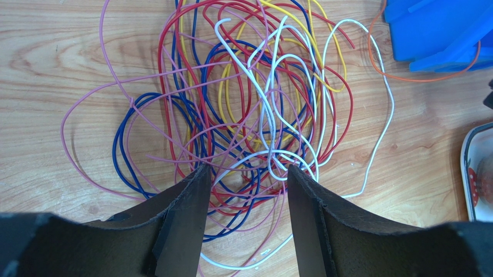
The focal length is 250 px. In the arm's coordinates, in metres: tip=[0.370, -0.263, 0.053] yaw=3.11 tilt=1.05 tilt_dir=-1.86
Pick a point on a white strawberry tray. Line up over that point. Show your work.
White strawberry tray: at (478, 141)
Where the gripper would land: (228, 171)
Gap right in the picture ≈ 0.331 m
Gap up in the picture ≈ 0.041 m
Picture right, in the arm's axes = (cos(yaw), sin(yaw)) = (cos(3.11), sin(3.11)) = (-1.000, 0.032)
Picture up, in the arm's axes = (-sin(yaw), cos(yaw)) = (-0.032, -1.000)
Move = gap right · picture right + gap up · picture up = 0.331 · (-1.000, 0.032) + 0.041 · (-0.032, -1.000) = (-0.332, -0.030) m
Goal = tip + move = (0.370, -0.263) + (-0.332, -0.030) = (0.038, -0.293) m
Length of the move = √((-0.332)² + (-0.030)²) = 0.333 m
Lined up already (within 0.02 m)? 0.333 ≥ 0.02, so no
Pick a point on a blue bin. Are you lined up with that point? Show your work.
Blue bin: at (439, 27)
Where the gripper would land: (228, 171)
Gap right in the picture ≈ 0.177 m
Gap up in the picture ≈ 0.131 m
Picture right, in the arm's axes = (cos(yaw), sin(yaw)) = (cos(3.11), sin(3.11)) = (-1.000, 0.032)
Picture up, in the arm's axes = (-sin(yaw), cos(yaw)) = (-0.032, -1.000)
Move = gap right · picture right + gap up · picture up = 0.177 · (-1.000, 0.032) + 0.131 · (-0.032, -1.000) = (-0.181, -0.125) m
Goal = tip + move = (0.370, -0.263) + (-0.181, -0.125) = (0.189, -0.388) m
Length of the move = √((-0.181)² + (-0.125)²) = 0.220 m
Lined up (within 0.02 m)? 0.220 ≥ 0.02, so no
